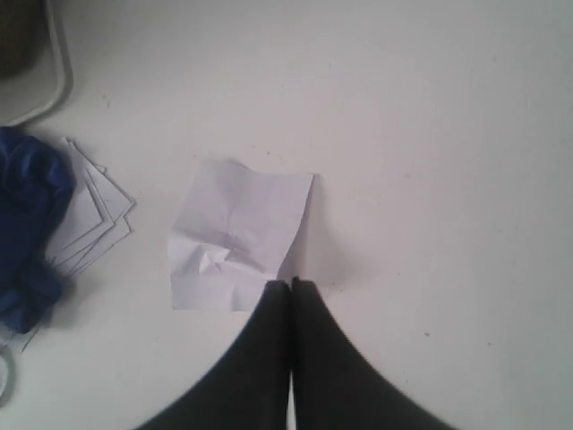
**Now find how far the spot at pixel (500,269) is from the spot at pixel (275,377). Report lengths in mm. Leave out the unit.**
298

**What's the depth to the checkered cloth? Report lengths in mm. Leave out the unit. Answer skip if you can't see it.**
skip

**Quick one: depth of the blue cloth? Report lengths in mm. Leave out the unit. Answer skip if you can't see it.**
408

